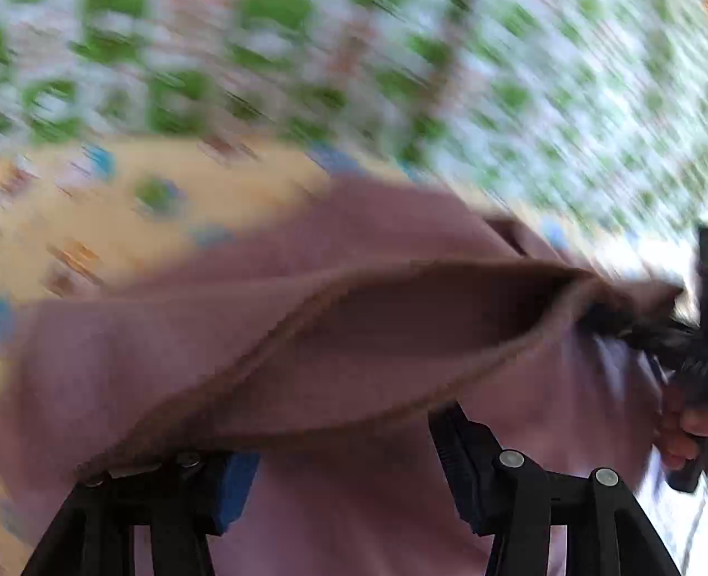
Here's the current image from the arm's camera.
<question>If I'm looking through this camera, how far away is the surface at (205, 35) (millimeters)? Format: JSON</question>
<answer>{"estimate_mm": 145}</answer>
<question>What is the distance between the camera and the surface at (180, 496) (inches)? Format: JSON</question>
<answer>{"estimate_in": 2.4}</answer>
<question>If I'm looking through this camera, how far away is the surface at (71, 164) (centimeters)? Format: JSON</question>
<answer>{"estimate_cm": 14.7}</answer>
